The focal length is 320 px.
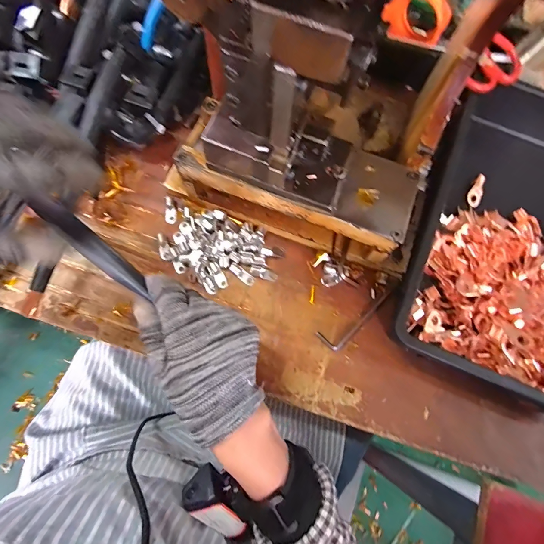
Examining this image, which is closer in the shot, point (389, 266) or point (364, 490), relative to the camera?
point (389, 266)

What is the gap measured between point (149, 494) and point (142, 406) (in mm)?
192

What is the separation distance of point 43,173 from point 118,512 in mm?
229

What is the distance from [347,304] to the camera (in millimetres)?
370

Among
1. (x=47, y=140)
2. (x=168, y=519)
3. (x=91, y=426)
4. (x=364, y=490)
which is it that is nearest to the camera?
(x=47, y=140)

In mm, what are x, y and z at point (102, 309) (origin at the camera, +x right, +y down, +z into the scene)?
(-188, 42, 355)

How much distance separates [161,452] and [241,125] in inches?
14.50

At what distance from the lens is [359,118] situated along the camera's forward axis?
43.0 cm

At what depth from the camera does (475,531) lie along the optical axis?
32.5cm

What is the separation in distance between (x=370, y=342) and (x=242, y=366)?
177 millimetres

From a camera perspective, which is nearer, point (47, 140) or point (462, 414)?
point (47, 140)

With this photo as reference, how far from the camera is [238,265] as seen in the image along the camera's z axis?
37.0 centimetres

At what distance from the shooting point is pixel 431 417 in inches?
13.36

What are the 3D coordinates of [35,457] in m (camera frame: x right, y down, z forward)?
(-0.294, 0.231, 0.398)

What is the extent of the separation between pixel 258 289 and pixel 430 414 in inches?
8.94

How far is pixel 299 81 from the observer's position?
0.641 feet

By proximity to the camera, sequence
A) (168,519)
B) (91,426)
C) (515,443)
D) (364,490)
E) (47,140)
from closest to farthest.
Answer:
(47,140)
(168,519)
(515,443)
(91,426)
(364,490)

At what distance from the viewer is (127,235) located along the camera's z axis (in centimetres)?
38.4

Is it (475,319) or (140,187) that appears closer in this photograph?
(475,319)

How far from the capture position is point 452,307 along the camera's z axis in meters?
0.35

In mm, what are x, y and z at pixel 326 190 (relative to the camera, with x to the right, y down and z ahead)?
(53, -79, 306)

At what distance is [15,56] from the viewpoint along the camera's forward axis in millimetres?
341

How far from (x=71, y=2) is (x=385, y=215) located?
42.8cm
